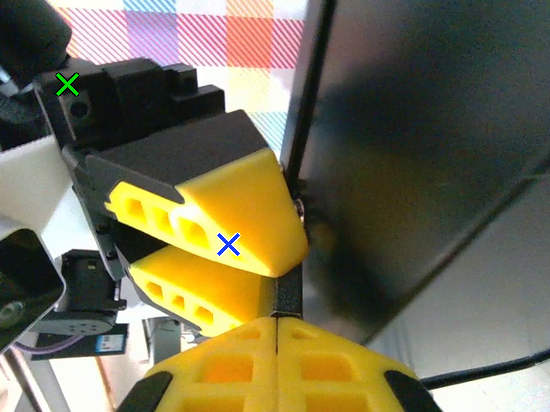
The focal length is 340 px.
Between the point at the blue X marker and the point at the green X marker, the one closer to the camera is the point at the blue X marker.
